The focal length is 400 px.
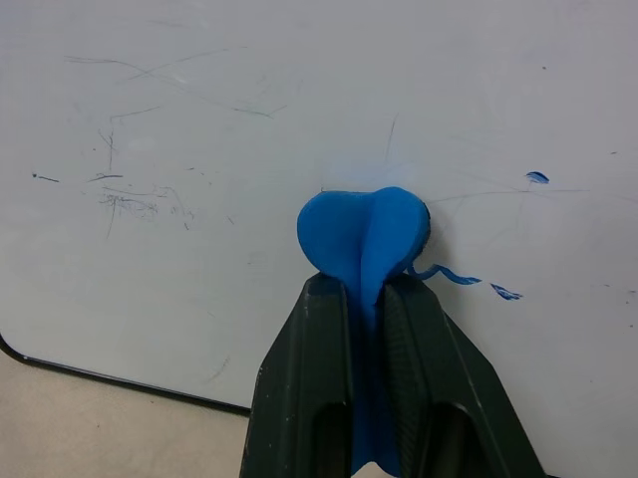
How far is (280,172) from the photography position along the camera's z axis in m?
0.108

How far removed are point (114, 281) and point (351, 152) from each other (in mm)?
93

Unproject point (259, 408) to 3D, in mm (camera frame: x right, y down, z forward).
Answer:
(-9, 27, 62)

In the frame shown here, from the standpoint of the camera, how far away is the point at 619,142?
0.292 ft

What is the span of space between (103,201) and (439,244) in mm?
102

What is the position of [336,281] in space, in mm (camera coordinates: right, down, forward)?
(5, 9, 86)

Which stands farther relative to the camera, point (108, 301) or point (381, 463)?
point (108, 301)

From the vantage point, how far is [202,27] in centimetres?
9.6

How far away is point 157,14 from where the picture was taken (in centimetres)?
9.7

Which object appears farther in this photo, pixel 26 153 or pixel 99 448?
pixel 99 448

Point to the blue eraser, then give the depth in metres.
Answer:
[361,240], 0.090 metres

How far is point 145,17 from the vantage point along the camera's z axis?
0.098m

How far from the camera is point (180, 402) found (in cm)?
14.4

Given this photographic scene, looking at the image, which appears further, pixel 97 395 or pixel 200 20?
pixel 97 395

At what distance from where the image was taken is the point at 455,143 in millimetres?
96

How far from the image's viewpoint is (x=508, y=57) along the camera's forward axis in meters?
0.087

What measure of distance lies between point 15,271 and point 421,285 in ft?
0.470

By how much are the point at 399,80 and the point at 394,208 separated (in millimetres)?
32
